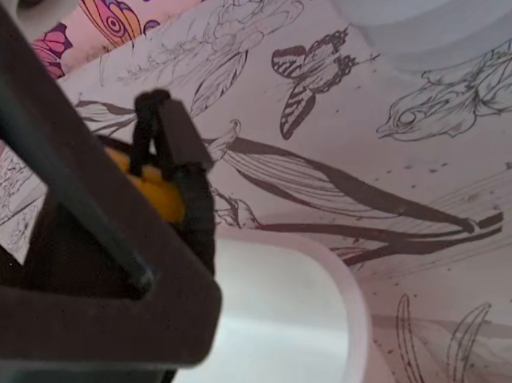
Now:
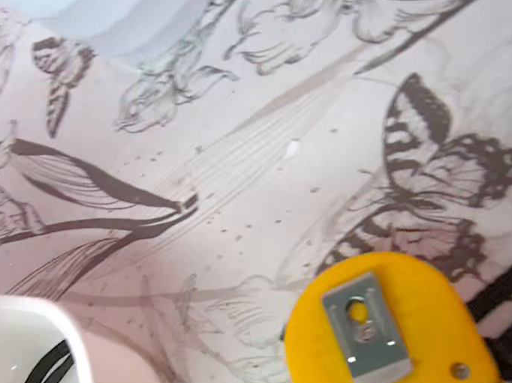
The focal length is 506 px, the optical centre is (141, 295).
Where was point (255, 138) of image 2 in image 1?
out of view
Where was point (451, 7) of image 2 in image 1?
out of view
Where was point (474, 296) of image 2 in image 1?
out of view
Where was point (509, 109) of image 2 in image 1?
out of view
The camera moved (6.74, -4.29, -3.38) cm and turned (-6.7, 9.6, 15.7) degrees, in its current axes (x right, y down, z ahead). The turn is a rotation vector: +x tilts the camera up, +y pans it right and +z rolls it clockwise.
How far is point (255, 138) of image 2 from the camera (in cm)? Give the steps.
In image 1: out of view, so can't triangulate
Depth ≈ 24.0 cm
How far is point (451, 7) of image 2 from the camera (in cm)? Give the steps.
In image 1: out of view, so can't triangulate
Depth ≈ 19.3 cm
